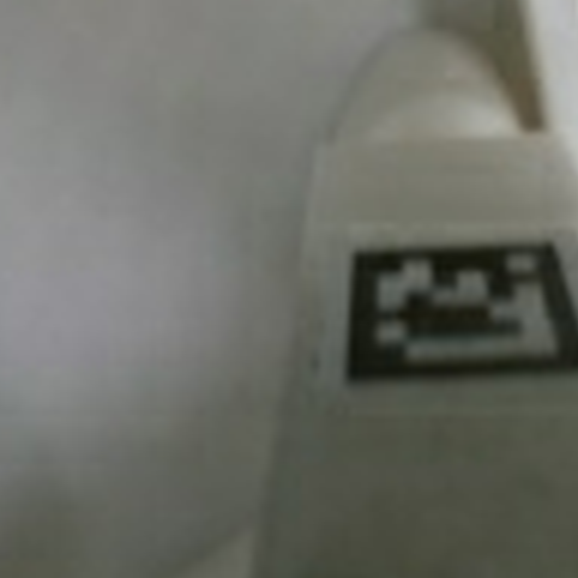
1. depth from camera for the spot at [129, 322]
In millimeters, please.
160 mm
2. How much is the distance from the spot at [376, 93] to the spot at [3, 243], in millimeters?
62 mm
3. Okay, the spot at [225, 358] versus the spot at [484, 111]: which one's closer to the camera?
the spot at [484, 111]
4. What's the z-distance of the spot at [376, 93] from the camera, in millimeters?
142 mm
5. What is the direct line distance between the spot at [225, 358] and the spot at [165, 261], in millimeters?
13 mm
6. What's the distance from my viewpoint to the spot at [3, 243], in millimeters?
159 mm
